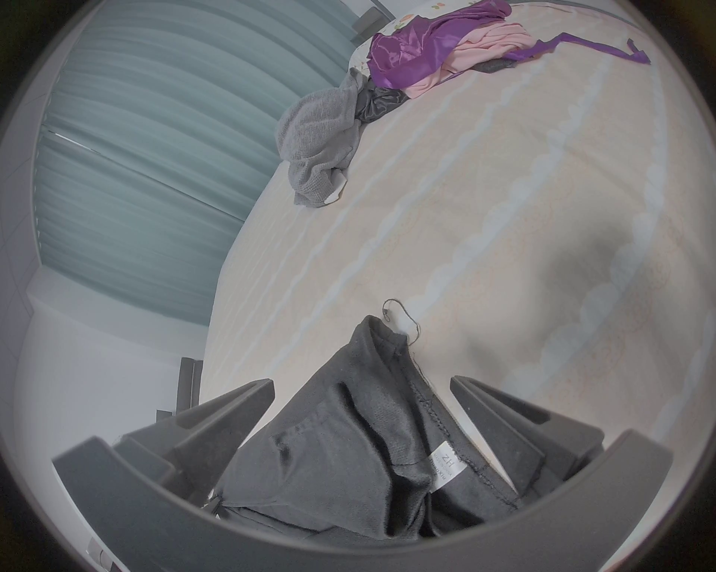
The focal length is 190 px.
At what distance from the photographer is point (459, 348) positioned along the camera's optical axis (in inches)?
3.92

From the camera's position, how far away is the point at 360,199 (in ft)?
0.709

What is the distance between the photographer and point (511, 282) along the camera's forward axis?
3.51 inches

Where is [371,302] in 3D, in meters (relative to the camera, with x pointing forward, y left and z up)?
(0.156, -0.011, -0.013)

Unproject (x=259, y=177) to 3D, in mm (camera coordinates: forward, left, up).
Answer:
(1178, 706, 786)

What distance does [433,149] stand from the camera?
15.9cm

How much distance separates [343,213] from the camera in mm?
233

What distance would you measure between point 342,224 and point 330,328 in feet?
0.405

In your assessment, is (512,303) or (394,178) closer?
(512,303)

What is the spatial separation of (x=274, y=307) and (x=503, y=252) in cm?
29.7

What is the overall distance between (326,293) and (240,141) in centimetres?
143.7

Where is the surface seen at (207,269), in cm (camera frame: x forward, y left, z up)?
(154.8, 142.6, 16.1)

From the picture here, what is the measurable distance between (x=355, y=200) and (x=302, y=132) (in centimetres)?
16.2

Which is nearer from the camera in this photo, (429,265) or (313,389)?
(429,265)

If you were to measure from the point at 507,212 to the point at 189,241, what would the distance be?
1969mm

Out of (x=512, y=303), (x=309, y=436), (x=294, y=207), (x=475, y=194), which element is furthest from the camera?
(x=294, y=207)

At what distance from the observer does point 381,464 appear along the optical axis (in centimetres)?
9.0

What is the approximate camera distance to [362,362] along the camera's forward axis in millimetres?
122

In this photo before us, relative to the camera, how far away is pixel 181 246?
129.3 cm

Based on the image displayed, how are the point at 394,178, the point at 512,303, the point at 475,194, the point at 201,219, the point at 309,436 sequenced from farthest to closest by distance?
the point at 201,219 > the point at 394,178 > the point at 309,436 > the point at 475,194 > the point at 512,303

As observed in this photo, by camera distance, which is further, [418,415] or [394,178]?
[394,178]

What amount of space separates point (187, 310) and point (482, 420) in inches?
106.22

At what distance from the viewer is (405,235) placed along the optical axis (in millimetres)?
152
